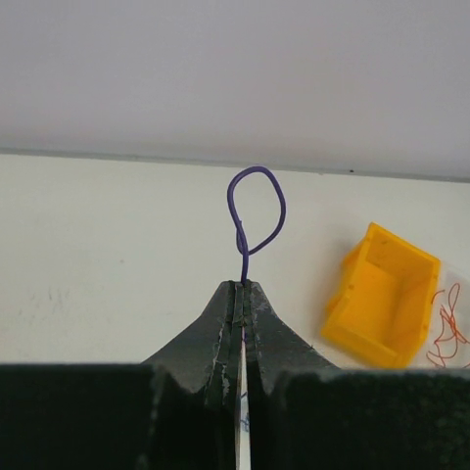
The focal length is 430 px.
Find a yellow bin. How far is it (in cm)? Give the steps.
Pixel: (376, 325)
Edges: (354, 354), (413, 246)
Size in the image = √((413 - 354)² + (354 - 246)²) = 123 px
Real size ≈ 18.2 cm
Distance from the camera = focal length × real size / size in the image = 430 × 18.2 / 123 = 63.6 cm
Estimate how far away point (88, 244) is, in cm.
58.6
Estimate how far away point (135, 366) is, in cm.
3.4
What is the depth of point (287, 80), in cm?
60.2
